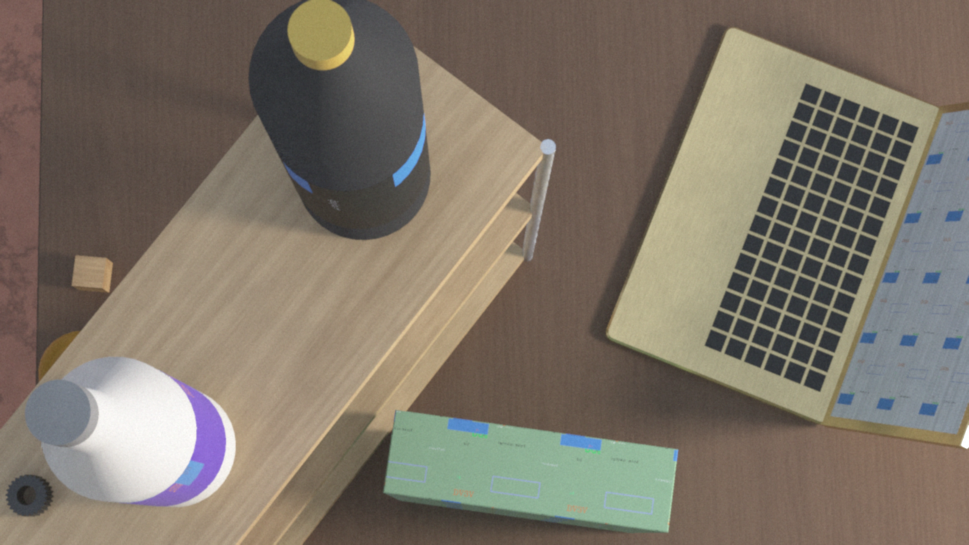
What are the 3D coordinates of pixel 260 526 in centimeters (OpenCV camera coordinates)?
(-17.0, 19.2, 123.9)

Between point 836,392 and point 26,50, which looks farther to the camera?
point 26,50

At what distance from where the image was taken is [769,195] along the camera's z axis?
4.913 feet

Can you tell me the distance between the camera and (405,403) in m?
1.459

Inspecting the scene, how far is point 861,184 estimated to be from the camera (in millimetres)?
1499

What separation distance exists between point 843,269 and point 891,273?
0.043m

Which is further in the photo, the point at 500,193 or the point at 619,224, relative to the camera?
the point at 619,224

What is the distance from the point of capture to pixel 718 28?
1.535m

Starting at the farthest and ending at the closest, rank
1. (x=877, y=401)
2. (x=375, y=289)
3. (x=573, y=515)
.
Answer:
1. (x=877, y=401)
2. (x=573, y=515)
3. (x=375, y=289)

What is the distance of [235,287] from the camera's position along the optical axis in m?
1.062

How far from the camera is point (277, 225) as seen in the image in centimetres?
106.8

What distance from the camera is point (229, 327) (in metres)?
1.057

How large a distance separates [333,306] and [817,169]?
60.9 cm

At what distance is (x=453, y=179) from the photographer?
107.4 cm

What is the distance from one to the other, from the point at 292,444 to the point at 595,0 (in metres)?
0.654

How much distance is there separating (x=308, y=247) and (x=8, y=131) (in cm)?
133.0

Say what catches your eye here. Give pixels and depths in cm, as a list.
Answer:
- gear [19, 493]: 102.9 cm
- bottle [132, 434]: 81.9 cm

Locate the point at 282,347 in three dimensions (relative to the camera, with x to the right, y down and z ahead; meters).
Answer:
(-0.130, 0.049, 1.056)
